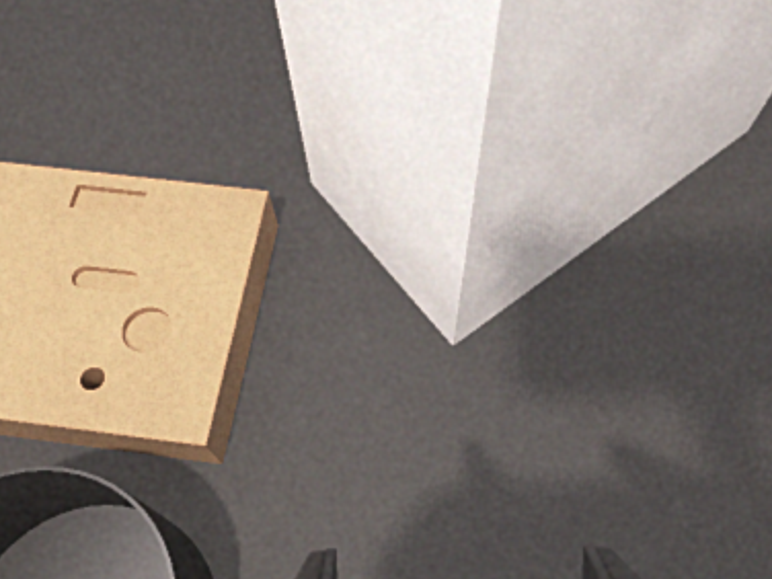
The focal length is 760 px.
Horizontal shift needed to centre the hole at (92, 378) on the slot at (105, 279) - 42 millimeters
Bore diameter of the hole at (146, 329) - 19 millimeters
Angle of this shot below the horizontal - 63 degrees
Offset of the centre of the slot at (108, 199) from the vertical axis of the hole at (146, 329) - 65 millimeters
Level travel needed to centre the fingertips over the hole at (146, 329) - 151 millimeters
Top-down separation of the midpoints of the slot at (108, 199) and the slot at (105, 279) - 38 millimeters
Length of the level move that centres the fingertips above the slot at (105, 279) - 181 millimeters
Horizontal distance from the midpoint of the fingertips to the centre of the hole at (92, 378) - 152 millimeters
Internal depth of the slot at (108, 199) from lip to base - 4 millimeters
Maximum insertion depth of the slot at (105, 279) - 4 millimeters
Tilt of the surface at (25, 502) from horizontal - 90 degrees
